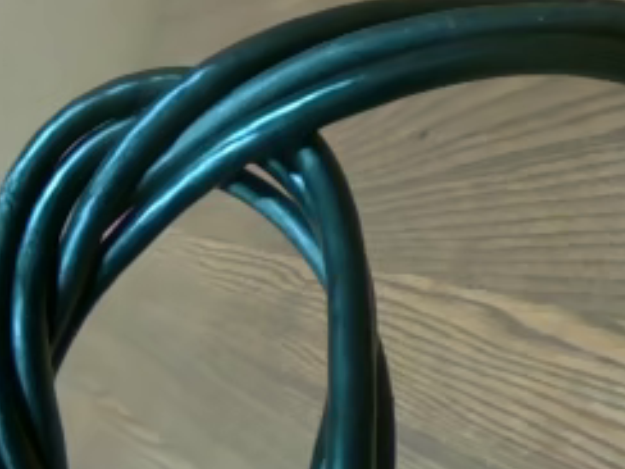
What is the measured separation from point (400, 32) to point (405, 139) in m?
0.39

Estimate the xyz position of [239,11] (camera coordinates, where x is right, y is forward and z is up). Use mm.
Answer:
(-66, 776, 205)

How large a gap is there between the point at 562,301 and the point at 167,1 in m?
0.77

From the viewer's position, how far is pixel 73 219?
0.11 metres

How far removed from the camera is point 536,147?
0.38 meters

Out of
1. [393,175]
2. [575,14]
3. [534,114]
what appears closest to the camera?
[575,14]

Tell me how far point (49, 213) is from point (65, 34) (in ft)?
2.97

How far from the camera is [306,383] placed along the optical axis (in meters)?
0.50

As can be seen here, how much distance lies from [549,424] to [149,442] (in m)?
0.42

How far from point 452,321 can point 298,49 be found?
31.1cm

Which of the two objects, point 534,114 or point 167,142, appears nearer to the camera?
point 167,142

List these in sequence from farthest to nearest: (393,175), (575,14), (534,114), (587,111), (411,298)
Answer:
(393,175), (411,298), (534,114), (587,111), (575,14)

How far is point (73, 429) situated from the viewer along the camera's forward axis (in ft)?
2.80

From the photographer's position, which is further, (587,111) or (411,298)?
(411,298)

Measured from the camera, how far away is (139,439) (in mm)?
695

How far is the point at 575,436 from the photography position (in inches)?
12.49

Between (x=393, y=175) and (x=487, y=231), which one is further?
(x=393, y=175)

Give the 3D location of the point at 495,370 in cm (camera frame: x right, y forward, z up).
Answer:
(8.2, 36.5, -6.1)

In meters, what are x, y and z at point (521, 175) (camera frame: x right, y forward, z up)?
(0.098, 0.387, 0.028)

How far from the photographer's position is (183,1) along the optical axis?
94.1 cm

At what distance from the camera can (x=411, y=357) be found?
16.53 inches

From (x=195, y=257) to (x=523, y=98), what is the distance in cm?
37.0

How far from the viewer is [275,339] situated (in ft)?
1.78
